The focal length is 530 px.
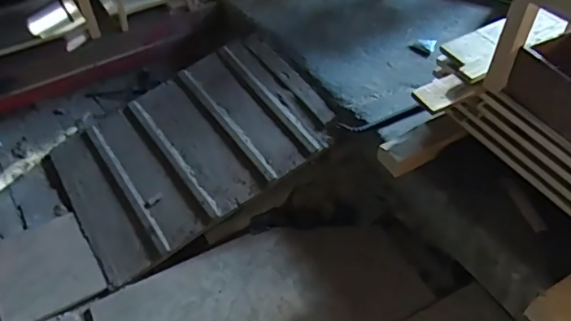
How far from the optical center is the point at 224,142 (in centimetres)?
186.1

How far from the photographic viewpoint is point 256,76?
202.0cm

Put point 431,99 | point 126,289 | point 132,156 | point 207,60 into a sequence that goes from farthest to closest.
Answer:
point 207,60 > point 132,156 > point 126,289 > point 431,99

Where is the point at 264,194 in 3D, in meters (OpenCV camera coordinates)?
(-0.067, 0.110, 1.714)

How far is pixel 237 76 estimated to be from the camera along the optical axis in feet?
6.708

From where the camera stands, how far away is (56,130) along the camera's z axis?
2.200 m

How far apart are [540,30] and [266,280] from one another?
110.5 cm

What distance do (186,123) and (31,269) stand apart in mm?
714

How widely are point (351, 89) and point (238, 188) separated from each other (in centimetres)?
54.2

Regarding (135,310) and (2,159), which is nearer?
(135,310)

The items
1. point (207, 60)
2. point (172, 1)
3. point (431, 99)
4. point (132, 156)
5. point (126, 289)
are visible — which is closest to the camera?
point (431, 99)

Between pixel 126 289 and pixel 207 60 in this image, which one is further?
pixel 207 60

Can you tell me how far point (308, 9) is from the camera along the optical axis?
2.301 metres

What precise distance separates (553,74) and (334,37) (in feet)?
3.302

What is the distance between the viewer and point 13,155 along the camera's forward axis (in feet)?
6.917

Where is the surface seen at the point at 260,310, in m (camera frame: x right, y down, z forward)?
(-0.072, 0.433, 1.532)

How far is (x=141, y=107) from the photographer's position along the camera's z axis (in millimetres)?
2075

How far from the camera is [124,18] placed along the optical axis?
2313mm

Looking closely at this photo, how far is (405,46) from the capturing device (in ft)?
6.808

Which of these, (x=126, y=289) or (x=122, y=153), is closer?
(x=126, y=289)

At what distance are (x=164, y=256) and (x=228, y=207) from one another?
0.247 m

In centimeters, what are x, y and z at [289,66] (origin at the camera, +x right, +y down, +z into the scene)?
(1.7, -35.6, 200.3)

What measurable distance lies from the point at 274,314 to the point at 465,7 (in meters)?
1.605
